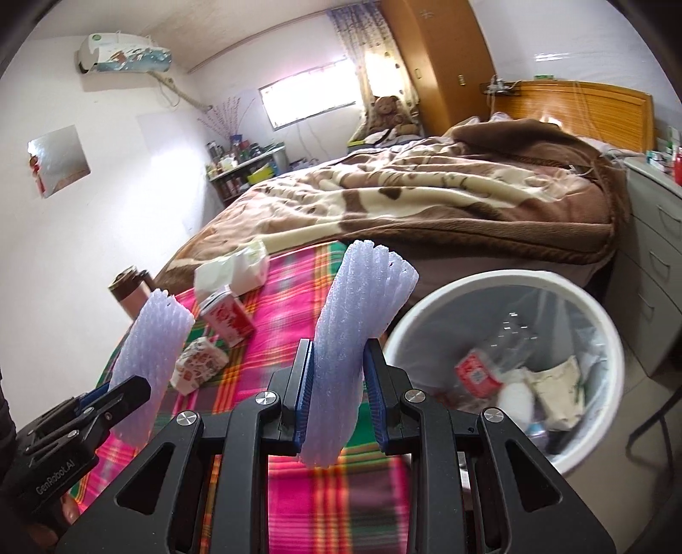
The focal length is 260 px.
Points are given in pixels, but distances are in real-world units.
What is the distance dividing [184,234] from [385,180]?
1.67 metres

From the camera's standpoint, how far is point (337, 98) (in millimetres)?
2160

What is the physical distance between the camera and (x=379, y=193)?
0.74 meters

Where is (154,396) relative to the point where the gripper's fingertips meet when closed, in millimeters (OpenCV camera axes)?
(-119, 38, 3)

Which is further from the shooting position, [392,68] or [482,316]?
[392,68]

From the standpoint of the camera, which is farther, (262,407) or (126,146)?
(126,146)

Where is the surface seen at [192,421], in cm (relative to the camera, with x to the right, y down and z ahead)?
(-4.3, 4.1, 6.3)

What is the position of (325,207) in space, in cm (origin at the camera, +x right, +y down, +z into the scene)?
(-2.8, -25.2, 85.2)

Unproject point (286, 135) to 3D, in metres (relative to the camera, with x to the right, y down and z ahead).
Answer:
(-0.493, -1.527, 2.377)

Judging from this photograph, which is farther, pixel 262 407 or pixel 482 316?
pixel 482 316

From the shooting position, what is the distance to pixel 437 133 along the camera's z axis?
189.7 cm

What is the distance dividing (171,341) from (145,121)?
2.25 metres

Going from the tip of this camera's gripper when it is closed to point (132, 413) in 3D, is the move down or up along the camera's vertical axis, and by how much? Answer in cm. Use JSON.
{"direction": "down", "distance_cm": 4.6}

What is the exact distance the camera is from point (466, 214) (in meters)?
0.56

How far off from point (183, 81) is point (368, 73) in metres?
1.88

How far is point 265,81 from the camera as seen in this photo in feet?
6.67

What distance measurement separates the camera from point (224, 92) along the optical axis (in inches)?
80.99

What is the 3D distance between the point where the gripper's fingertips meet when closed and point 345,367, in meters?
0.02

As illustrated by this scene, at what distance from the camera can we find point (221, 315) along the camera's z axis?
0.32m

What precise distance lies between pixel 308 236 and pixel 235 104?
8.148 ft

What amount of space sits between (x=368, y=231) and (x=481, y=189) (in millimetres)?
359

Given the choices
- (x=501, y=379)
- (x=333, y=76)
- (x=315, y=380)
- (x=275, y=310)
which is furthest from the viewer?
(x=333, y=76)

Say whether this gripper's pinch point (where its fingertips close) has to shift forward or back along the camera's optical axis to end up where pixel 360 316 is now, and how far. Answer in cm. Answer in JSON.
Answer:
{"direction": "back", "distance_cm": 1.9}

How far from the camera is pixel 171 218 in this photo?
1676 mm

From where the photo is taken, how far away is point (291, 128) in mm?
2338

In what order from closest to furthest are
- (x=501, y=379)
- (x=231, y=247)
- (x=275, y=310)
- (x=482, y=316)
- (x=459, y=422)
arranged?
(x=459, y=422), (x=501, y=379), (x=482, y=316), (x=275, y=310), (x=231, y=247)

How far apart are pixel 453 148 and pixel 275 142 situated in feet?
6.63
